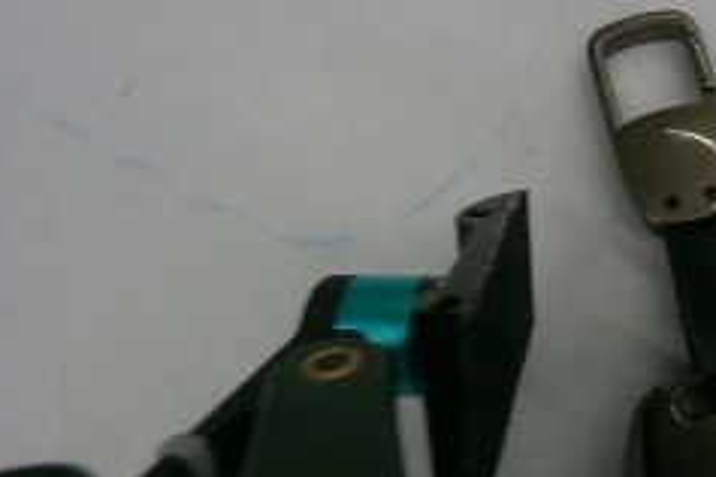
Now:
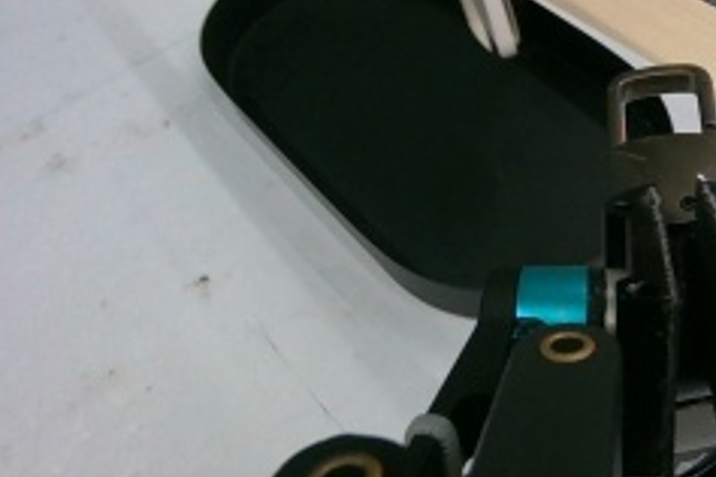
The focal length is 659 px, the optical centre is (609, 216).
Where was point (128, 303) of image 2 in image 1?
out of view
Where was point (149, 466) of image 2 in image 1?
out of view
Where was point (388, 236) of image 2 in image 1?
out of view
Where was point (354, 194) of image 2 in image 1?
out of view
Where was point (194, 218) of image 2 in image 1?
out of view
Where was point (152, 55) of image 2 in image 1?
out of view
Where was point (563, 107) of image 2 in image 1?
out of view
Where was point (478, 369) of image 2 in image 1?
on the gripper
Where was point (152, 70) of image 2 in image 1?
out of view
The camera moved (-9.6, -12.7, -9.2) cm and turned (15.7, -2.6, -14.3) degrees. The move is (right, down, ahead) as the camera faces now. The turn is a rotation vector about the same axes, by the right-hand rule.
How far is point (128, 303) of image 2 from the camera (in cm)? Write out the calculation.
Same point in image 1: out of view, so can't triangulate
Depth ≈ 29.5 cm
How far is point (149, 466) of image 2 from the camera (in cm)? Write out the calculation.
Same point in image 1: out of view, so can't triangulate
Depth ≈ 25.3 cm
